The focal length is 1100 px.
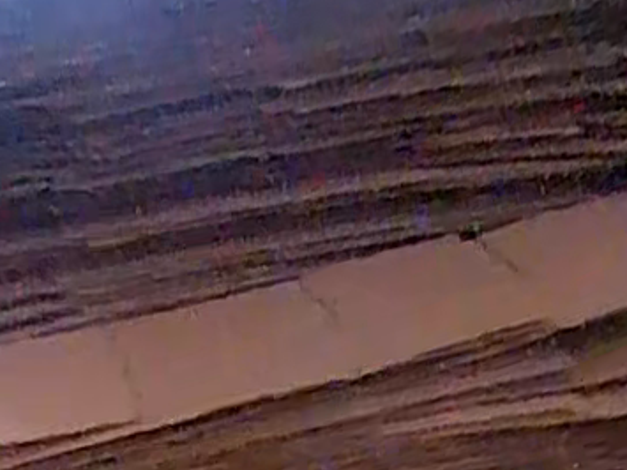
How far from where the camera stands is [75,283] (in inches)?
27.02

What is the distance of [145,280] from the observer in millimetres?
716

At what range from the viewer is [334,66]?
0.697 meters

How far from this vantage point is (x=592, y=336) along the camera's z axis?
68.5 centimetres

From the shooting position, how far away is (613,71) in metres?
0.852

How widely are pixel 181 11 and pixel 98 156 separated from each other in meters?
0.177

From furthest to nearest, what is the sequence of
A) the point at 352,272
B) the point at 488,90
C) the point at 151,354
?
the point at 488,90 → the point at 352,272 → the point at 151,354

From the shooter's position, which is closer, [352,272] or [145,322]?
[145,322]

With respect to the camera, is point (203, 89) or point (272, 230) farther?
point (272, 230)

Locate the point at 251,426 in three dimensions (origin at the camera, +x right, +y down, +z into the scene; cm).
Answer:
(-3.4, 10.3, 58.9)

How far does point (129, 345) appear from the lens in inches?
25.36

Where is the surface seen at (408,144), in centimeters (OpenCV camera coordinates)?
(6.5, -6.3, 78.4)

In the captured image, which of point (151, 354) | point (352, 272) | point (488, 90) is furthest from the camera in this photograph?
point (488, 90)

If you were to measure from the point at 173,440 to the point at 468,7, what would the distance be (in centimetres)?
37.4

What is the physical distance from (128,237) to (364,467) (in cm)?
21.8

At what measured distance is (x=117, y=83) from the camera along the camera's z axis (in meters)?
0.657

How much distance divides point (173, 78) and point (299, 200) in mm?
145

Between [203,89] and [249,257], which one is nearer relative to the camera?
[203,89]

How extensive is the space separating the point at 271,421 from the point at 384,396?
0.231 ft

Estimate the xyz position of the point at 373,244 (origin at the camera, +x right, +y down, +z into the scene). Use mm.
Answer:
(40, 7, 756)

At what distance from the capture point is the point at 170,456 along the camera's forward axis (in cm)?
57.1

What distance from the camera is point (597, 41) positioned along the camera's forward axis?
83.9 cm

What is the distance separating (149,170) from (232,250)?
82 mm
